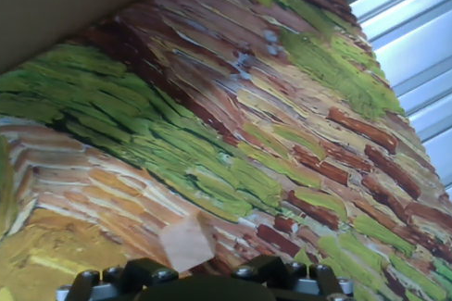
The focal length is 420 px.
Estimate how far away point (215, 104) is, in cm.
32.2
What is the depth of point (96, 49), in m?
0.320
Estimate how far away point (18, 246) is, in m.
0.326
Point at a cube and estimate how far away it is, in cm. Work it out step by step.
Location: (186, 240)
Endpoints: (179, 220), (200, 263)
Size in pixels = √((200 − 179)² + (263 − 220)²) = 48 px
Physical size ≈ 3.3 cm
Depth = focal length × physical size / size in pixels = 420 × 3.3 / 48 = 28.9 cm
